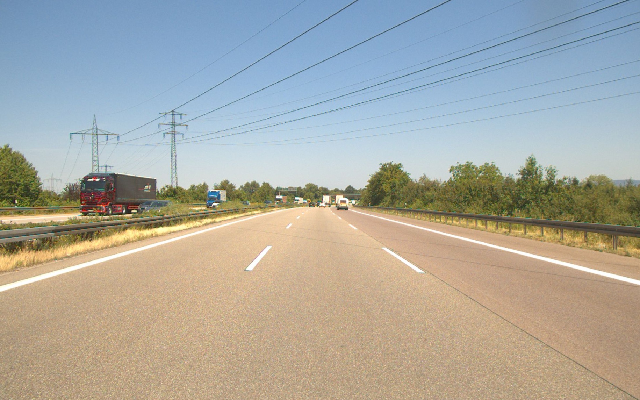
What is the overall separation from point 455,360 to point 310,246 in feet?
45.0

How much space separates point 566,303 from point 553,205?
79.8ft

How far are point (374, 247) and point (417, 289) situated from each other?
29.0 ft

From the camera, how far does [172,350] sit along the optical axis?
5.75m

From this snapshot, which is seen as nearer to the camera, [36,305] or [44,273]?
[36,305]

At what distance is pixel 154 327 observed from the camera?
6.82 metres

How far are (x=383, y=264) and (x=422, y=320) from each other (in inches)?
253

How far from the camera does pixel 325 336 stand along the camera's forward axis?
6.38m

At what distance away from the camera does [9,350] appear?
225 inches

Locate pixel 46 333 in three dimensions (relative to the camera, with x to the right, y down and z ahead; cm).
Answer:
(-311, 145, 645)

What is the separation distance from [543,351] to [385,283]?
15.9 ft

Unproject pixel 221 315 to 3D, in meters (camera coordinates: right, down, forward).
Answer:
(-1.29, 1.45, 7.43)

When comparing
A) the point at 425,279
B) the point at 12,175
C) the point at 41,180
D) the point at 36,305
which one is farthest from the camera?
the point at 41,180

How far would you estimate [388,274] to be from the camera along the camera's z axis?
1190 centimetres

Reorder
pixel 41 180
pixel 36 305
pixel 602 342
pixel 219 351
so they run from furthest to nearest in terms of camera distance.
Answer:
pixel 41 180, pixel 36 305, pixel 602 342, pixel 219 351

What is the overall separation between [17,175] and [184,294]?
55.2 meters

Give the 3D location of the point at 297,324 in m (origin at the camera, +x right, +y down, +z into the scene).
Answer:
(-0.27, 1.47, 6.98)

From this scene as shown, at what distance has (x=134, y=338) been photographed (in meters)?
6.31

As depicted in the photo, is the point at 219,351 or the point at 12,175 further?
the point at 12,175

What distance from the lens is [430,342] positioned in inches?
242

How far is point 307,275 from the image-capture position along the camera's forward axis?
11619mm

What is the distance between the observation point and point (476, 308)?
8.05 meters

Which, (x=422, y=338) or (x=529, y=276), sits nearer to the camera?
(x=422, y=338)
